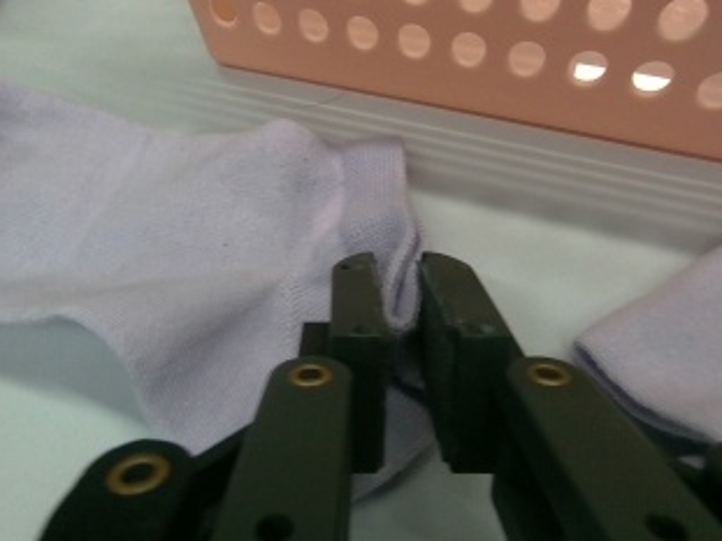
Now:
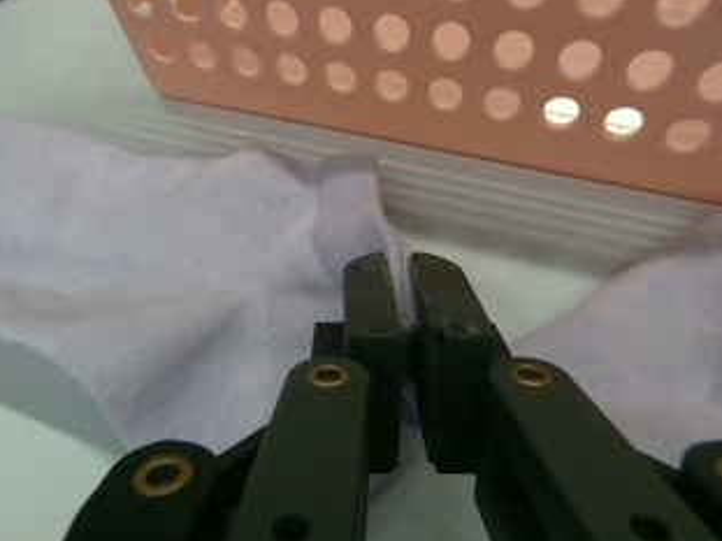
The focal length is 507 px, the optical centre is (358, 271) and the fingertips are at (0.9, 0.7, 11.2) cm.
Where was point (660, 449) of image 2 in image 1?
out of view
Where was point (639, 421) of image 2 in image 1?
out of view
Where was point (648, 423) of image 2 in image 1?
out of view
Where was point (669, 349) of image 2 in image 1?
out of view
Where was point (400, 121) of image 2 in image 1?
[447, 86]
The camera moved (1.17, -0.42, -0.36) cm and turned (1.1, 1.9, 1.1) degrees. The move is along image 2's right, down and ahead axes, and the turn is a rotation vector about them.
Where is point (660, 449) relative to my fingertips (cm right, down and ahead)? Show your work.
Same point in image 1: out of view, so can't triangulate
Depth by eye ≈ 7.9 cm
Right of the camera = (x − centre x) × depth / focal length = (660 − 358) × 7.9 / 507 = 4.7 cm
Down from the camera = (y − centre y) × depth / focal length = (449 − 271) × 7.9 / 507 = 2.8 cm
Offset = (right, down, depth) − fingertips = (4.7, 2.8, 7.9) − (0.9, 0.7, 11.2) = (3.8, 2.1, -3.3) cm
Is that point where the fingertips would close? maybe
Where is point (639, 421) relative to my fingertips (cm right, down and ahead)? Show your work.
Same point in image 1: out of view, so can't triangulate
Depth by eye ≈ 8.2 cm
Right of the camera = (x − centre x) × depth / focal length = (639 − 358) × 8.2 / 507 = 4.5 cm
Down from the camera = (y − centre y) × depth / focal length = (421 − 271) × 8.2 / 507 = 2.4 cm
Offset = (right, down, depth) − fingertips = (4.5, 2.4, 8.2) − (0.9, 0.7, 11.2) = (3.6, 1.7, -3.0) cm
Is that point where the fingertips would close? maybe
